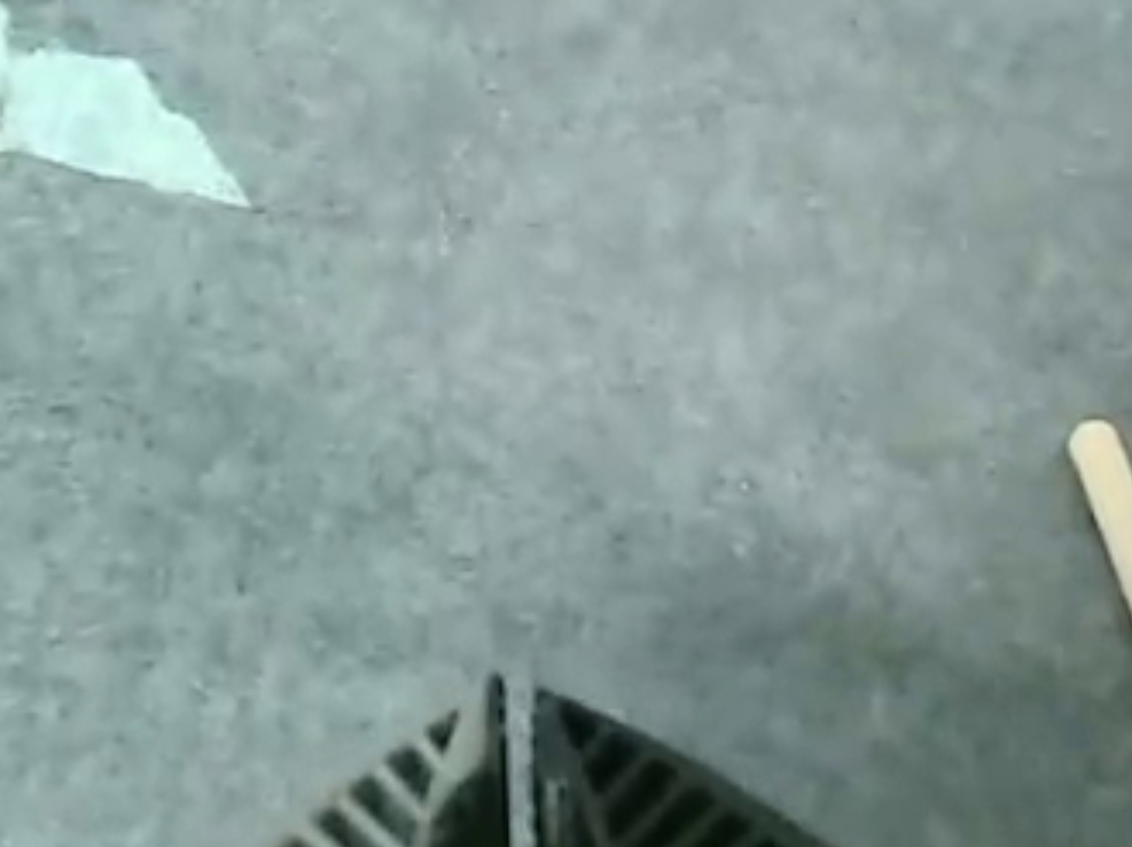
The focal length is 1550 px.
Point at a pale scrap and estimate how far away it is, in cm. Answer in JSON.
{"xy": [63, 108], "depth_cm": 16.3}
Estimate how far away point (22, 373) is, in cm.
15.9
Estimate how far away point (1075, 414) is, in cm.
16.3
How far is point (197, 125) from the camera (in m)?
0.164
